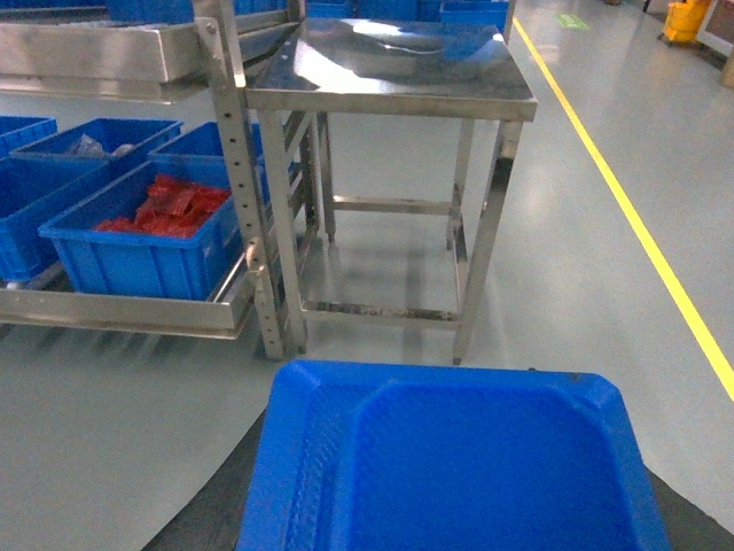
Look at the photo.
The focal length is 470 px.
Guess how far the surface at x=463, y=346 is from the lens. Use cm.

The surface at x=463, y=346 sits about 133.0 cm away.

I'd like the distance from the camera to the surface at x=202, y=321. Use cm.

The depth is 107.3 cm.

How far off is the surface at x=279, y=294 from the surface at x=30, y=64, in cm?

That's roughly 73.1 cm.

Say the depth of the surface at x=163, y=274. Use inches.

Approximately 40.1 in.

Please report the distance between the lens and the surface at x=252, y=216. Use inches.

Depth: 40.4 in.

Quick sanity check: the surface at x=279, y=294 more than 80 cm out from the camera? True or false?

true

